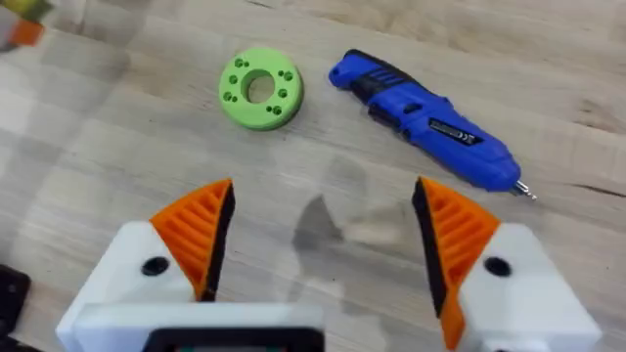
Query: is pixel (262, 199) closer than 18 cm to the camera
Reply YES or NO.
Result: NO
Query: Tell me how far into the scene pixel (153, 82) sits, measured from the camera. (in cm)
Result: Approximately 42.1 cm.
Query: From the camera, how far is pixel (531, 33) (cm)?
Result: I'd say 36.8 cm.
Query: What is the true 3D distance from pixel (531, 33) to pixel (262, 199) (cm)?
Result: Approximately 33.0 cm.
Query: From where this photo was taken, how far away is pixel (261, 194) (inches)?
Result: About 15.3 in.
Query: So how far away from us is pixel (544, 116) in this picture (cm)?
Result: That's 35.7 cm.
